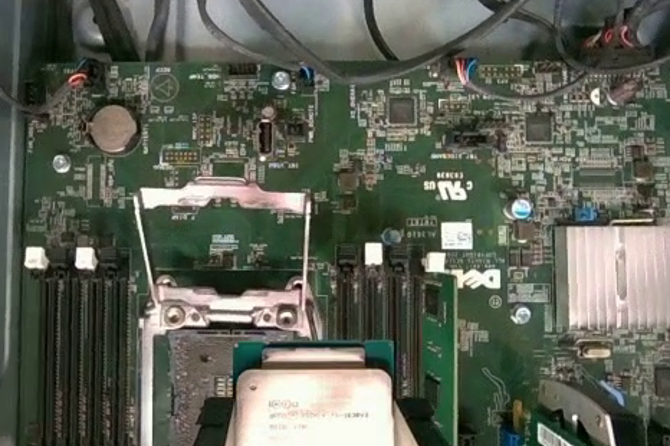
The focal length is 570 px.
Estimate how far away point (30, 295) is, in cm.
24.0
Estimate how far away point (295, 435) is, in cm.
15.4
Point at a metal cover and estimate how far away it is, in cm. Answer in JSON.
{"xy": [616, 271], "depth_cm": 22.7}
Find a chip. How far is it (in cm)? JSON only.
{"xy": [401, 108], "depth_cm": 24.4}
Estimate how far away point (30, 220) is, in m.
0.244
